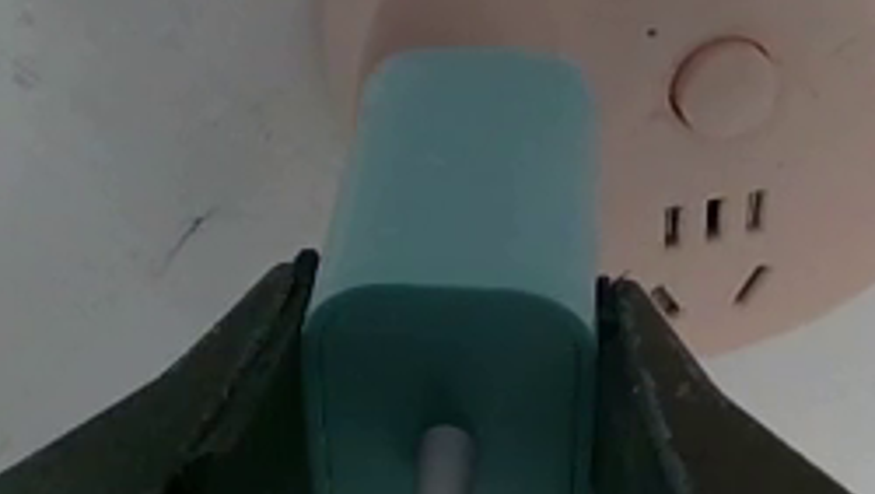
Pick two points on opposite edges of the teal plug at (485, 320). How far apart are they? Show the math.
Physical span: about 2.6 cm
Edges: (309, 316), (593, 323)
Span in the image = sqrt((593 - 309)^2 + (323 - 316)^2) = 284 px
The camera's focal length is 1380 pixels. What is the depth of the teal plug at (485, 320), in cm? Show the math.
Depth = focal length * physical span / span in the image = 1380 * 2.6 / 284 = 12.6 cm
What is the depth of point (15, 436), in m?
0.225
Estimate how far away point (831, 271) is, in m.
0.210
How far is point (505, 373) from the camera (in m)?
0.110
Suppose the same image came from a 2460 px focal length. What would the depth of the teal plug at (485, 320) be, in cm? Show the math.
Depth = focal length * physical span / span in the image = 2460 * 2.6 / 284 = 22.5 cm
